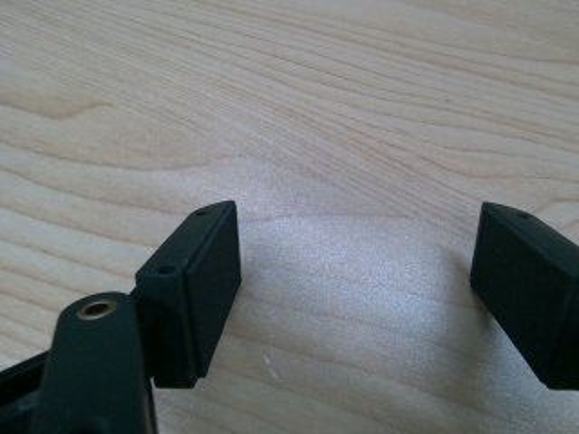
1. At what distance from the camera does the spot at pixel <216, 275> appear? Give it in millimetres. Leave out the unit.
77
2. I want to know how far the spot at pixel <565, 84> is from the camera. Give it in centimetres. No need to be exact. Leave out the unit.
13
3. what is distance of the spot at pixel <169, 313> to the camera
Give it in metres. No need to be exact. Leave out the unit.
0.06
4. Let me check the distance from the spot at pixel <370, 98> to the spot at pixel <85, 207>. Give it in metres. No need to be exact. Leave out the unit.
0.10
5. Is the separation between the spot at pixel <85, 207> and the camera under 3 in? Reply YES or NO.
NO.
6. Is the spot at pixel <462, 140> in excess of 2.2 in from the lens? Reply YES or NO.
YES.
